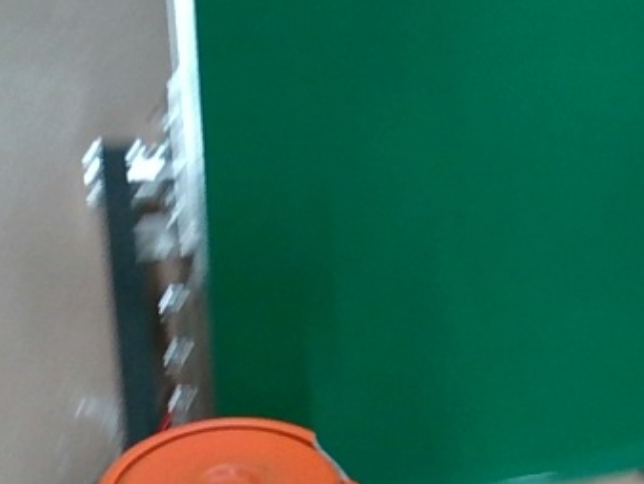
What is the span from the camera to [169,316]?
0.21 meters

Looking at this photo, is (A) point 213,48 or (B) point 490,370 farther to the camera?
(B) point 490,370

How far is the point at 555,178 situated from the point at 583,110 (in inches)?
0.86

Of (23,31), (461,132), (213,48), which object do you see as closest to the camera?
(213,48)

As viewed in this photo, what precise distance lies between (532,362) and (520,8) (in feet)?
0.34

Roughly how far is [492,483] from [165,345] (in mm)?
110

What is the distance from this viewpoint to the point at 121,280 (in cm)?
21.2

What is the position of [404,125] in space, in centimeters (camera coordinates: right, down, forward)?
(2.3, -3.2, 21.2)

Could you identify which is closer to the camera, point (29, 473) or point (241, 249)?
point (241, 249)

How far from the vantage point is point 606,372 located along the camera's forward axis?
23.4cm

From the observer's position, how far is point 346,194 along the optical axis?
20.8 centimetres

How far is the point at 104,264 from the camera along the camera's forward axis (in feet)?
0.84

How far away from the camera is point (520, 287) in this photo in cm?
22.5

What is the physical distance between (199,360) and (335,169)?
6.4 cm

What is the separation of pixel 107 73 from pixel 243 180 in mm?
88

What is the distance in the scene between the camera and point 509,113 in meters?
0.22

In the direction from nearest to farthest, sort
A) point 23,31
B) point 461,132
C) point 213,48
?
1. point 213,48
2. point 461,132
3. point 23,31

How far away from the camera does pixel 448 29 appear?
0.703ft

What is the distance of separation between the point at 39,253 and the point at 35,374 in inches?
1.66

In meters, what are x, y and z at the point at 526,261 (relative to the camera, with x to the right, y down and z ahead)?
(0.061, 0.006, 0.225)

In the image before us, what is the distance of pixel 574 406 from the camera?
0.23 metres

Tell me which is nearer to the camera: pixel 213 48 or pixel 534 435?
pixel 213 48

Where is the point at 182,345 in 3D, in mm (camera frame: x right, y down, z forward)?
(-39, 29, 206)
